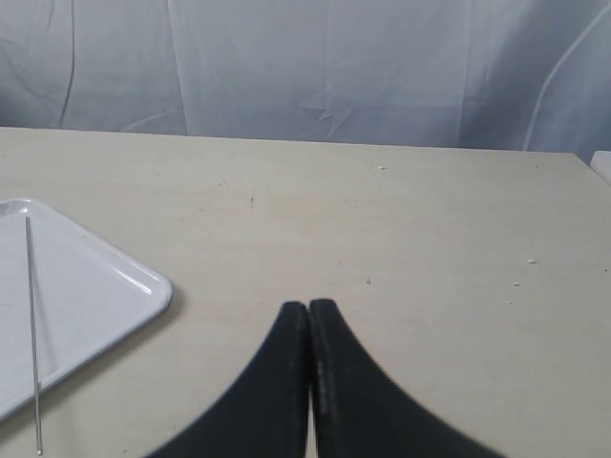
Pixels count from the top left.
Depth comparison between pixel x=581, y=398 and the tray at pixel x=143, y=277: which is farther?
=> the tray at pixel x=143, y=277
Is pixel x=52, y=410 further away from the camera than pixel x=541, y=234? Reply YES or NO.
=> NO
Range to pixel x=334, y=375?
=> 82mm
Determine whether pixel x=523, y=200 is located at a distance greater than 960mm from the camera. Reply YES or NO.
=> NO
